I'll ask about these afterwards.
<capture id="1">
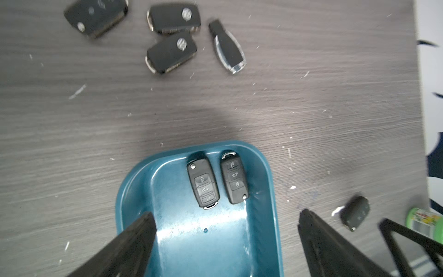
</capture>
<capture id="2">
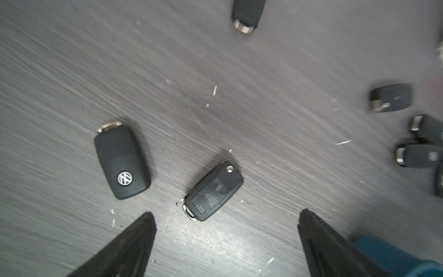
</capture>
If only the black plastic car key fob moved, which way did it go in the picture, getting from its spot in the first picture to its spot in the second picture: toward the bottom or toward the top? toward the bottom
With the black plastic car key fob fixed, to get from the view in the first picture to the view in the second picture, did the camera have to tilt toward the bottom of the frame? no
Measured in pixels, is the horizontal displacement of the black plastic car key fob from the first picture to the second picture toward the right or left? left
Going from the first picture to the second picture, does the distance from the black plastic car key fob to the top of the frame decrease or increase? increase
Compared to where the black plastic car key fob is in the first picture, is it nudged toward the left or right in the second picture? left
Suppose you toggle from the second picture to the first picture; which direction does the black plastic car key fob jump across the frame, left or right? right
